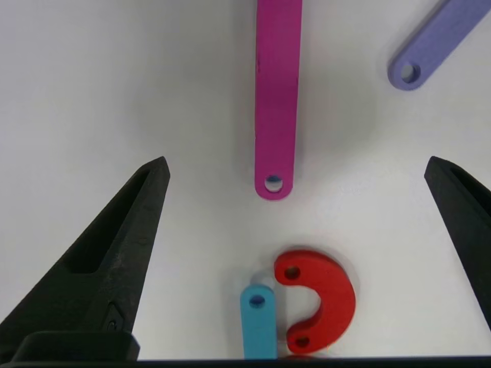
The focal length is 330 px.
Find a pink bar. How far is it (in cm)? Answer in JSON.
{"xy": [274, 156], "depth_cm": 16.4}
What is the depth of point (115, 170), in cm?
17.7
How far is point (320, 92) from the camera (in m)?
0.17
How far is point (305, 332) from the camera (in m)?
0.20
